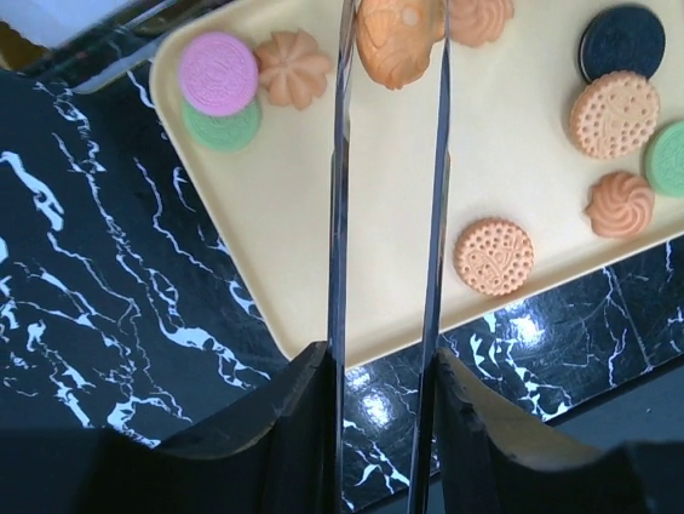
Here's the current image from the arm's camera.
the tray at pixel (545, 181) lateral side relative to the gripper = right
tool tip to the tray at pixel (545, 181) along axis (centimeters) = 16.1
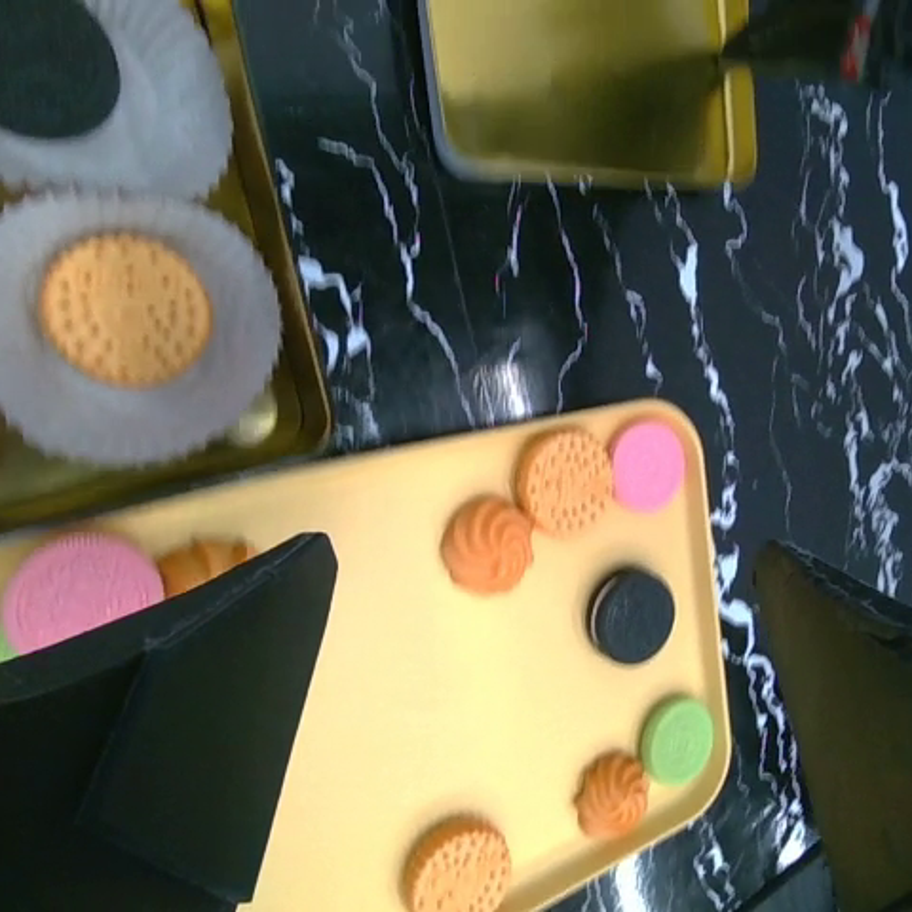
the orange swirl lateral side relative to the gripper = left
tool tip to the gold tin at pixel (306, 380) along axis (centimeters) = 10.0
